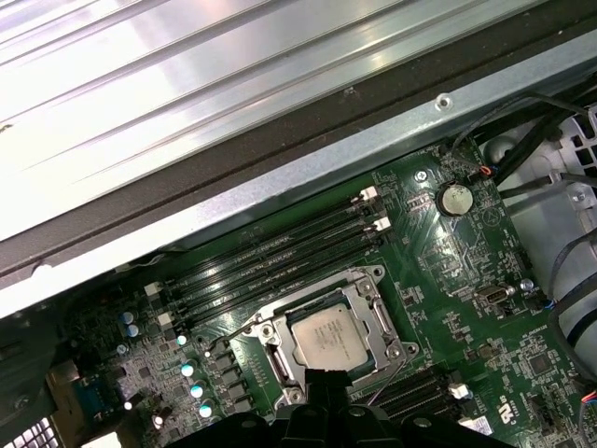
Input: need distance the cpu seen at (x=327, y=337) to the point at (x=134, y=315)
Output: roughly 12.8 cm
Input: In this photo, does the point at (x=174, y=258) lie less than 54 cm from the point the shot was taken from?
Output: yes
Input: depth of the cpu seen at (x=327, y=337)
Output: roughly 23.6 cm
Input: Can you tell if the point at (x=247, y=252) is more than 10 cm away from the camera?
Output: yes
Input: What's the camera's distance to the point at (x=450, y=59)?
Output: roughly 9.6 cm
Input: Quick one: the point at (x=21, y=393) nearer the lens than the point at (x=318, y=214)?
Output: yes
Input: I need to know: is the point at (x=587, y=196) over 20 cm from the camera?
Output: yes
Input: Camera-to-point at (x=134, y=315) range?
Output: roughly 24.4 cm
